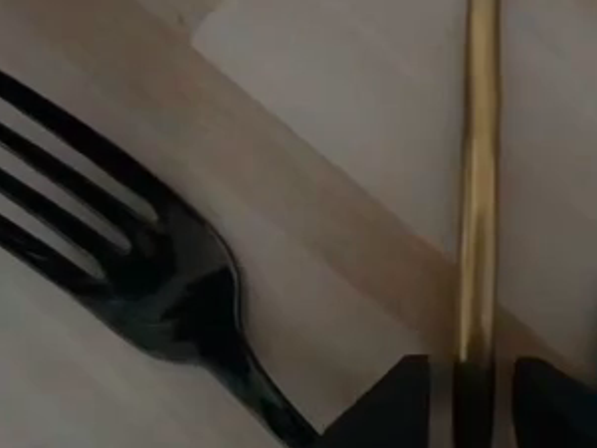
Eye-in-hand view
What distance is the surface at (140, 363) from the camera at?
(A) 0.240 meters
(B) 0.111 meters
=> (B) 0.111 meters
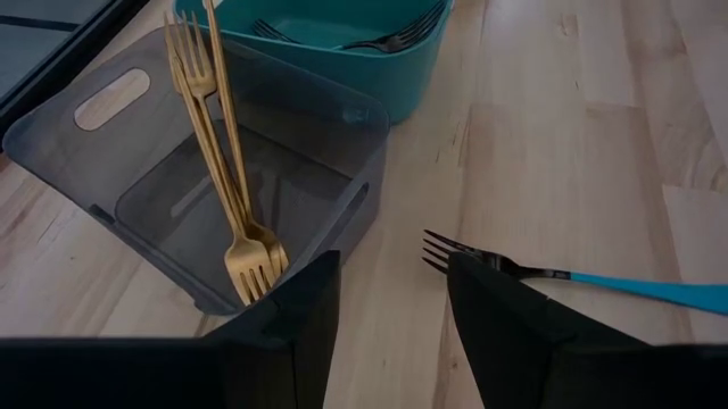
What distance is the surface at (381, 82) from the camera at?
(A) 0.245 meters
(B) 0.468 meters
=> (A) 0.245 meters
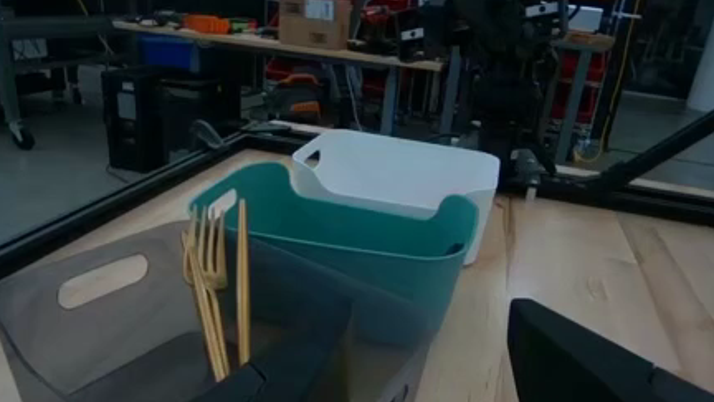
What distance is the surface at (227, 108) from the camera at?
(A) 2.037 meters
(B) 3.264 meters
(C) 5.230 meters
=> (B) 3.264 meters
